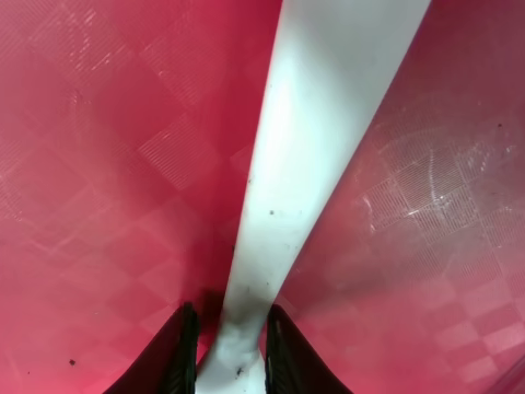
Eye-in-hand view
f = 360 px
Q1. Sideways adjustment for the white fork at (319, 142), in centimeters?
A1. right by 1.8 cm

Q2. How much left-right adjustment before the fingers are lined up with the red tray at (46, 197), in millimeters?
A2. left by 38 mm

